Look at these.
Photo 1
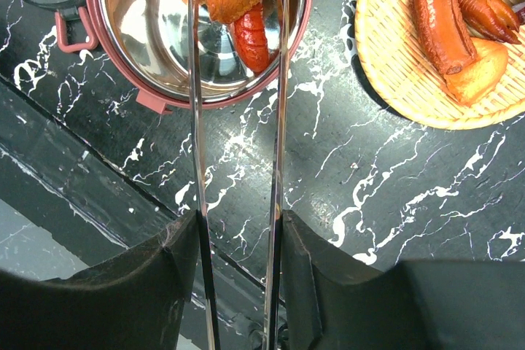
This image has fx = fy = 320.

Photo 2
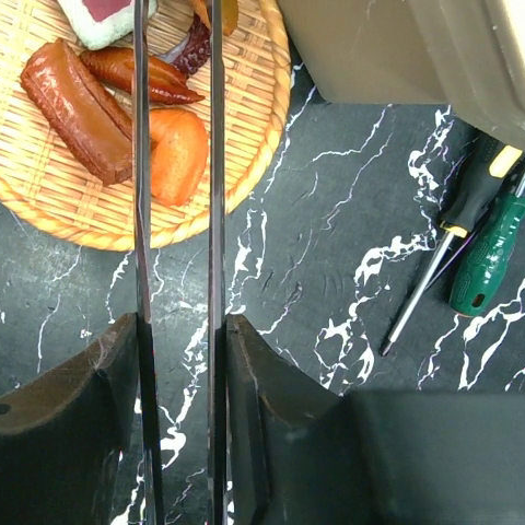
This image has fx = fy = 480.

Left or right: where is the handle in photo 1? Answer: left
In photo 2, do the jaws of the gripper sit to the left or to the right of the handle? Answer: left
